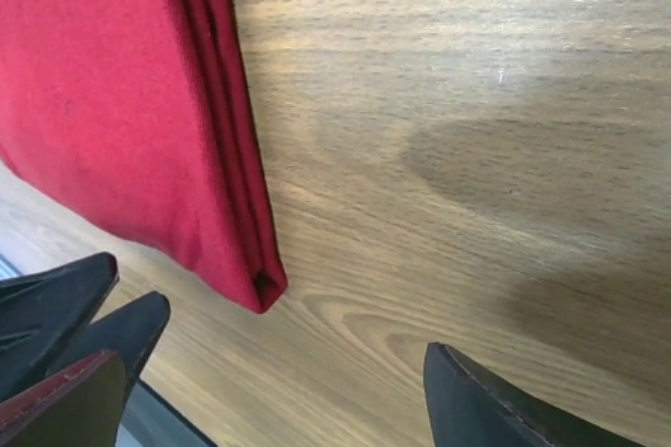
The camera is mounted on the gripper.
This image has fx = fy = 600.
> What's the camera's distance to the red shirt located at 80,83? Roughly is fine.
9 inches.
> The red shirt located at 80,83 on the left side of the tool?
Yes.
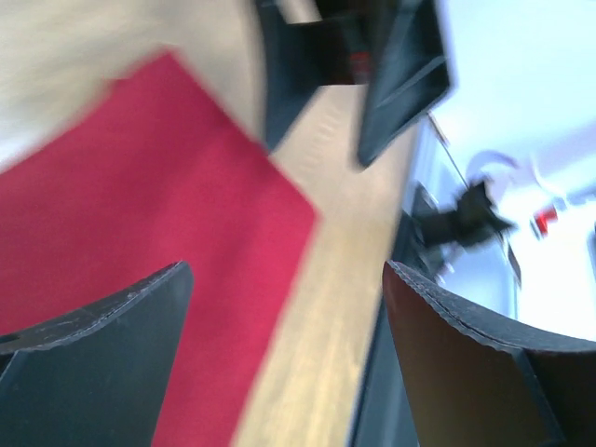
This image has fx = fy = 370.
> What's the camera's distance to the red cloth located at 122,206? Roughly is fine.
10 inches.
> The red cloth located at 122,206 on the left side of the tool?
Yes.
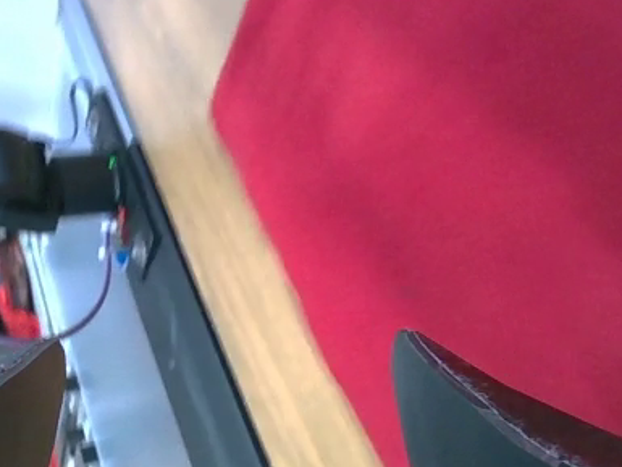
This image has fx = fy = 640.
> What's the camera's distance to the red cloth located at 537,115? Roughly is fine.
8 inches.
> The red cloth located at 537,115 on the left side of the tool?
No.
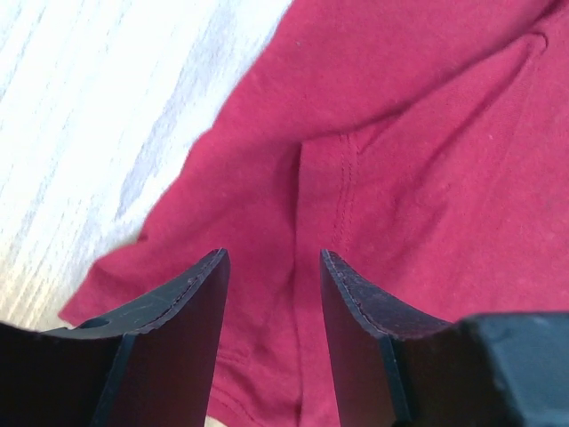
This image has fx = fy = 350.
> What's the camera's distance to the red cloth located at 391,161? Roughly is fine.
6 inches.
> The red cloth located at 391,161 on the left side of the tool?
No.
